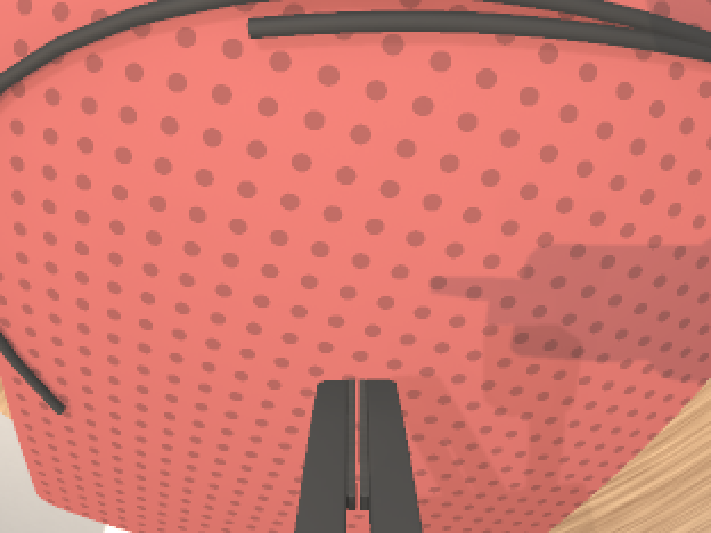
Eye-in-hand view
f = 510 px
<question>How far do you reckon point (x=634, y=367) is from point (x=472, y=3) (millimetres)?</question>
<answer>154 mm</answer>
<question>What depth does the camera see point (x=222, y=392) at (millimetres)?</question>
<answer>196 mm</answer>
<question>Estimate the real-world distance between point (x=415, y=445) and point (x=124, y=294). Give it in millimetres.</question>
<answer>135 mm</answer>
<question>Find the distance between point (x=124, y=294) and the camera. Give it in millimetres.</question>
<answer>169 mm</answer>
